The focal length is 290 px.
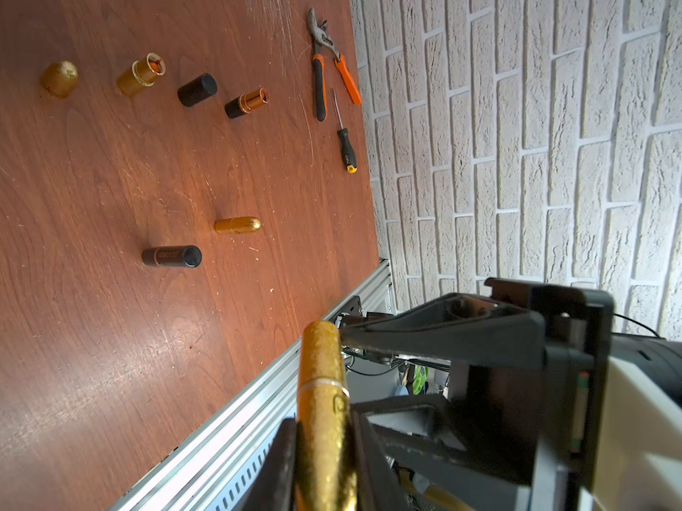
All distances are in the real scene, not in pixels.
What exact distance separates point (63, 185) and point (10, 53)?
3.77 inches

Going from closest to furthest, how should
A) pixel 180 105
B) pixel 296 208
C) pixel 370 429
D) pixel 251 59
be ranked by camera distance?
pixel 370 429, pixel 180 105, pixel 251 59, pixel 296 208

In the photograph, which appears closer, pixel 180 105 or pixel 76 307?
pixel 76 307

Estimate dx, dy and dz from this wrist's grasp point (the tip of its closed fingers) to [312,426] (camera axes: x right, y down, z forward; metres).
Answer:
(-0.003, -0.008, -0.015)

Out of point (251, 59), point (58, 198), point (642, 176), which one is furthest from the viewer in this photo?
point (642, 176)

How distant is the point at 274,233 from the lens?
45.7 centimetres

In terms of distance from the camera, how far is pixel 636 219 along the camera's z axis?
0.569 metres

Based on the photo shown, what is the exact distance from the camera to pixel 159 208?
30.7 cm

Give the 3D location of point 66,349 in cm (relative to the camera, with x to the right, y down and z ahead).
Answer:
(-24.4, 7.8, 23.9)

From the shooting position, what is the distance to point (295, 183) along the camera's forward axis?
1.641 feet

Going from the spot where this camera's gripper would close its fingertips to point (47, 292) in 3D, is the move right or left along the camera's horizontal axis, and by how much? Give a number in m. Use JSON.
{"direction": "left", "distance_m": 0.245}

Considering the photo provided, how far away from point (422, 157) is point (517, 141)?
197 millimetres

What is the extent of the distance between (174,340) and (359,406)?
0.853ft

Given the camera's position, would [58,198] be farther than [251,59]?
No

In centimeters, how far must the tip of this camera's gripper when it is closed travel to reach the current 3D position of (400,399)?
8.2

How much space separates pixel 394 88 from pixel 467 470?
0.756 meters

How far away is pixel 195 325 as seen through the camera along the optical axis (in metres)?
0.343

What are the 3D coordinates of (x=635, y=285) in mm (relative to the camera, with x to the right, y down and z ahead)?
(581, 56, 598)

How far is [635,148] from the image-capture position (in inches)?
21.40

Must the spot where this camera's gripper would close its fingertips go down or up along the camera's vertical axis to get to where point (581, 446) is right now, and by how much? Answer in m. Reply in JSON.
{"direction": "down", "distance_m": 0.019}

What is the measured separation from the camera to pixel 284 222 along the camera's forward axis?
47.7 centimetres

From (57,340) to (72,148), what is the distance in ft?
0.522

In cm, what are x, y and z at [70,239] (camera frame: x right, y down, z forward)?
(-24.1, -1.3, 24.2)

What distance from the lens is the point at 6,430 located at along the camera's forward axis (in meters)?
0.208

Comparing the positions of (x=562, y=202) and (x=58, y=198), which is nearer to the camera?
(x=58, y=198)

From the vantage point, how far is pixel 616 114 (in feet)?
1.787

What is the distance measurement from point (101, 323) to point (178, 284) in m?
0.081
